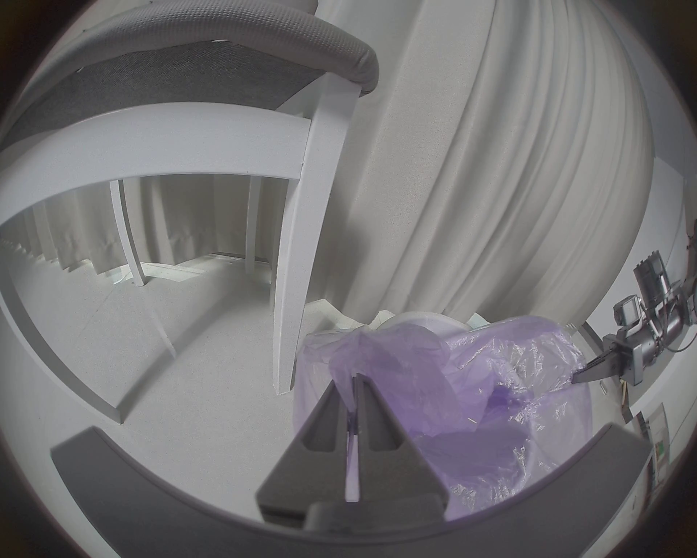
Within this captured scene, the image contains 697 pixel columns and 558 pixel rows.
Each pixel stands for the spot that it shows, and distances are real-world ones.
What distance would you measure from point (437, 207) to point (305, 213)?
0.37 meters

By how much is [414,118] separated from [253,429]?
0.60 meters

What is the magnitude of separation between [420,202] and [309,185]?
26.6cm

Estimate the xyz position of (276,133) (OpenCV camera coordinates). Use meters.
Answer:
(-0.040, -0.082, 0.085)

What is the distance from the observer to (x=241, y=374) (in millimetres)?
313

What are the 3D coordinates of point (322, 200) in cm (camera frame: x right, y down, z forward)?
(-1.8, -5.6, 12.6)

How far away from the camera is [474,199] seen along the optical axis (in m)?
0.32

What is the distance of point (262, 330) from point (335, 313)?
0.660 feet

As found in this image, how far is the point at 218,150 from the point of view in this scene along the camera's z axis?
0.07 meters

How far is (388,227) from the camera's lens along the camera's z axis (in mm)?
361

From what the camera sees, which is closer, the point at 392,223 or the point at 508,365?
the point at 508,365

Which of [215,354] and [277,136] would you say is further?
[215,354]

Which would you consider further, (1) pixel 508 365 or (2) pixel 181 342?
(2) pixel 181 342

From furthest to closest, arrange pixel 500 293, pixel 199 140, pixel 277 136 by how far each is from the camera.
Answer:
pixel 500 293 → pixel 277 136 → pixel 199 140

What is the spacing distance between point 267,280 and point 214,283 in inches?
6.07

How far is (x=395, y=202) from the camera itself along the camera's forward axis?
1.105 ft

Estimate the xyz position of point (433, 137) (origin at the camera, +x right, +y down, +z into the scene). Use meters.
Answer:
(0.146, -0.245, 0.259)

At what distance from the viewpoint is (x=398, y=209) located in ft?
1.11

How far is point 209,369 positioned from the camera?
0.29 m

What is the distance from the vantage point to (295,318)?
0.19 metres

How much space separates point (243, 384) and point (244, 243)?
0.39 meters

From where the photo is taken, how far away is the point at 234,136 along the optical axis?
0.244 ft

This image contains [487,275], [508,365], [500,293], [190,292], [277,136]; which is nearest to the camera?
[277,136]
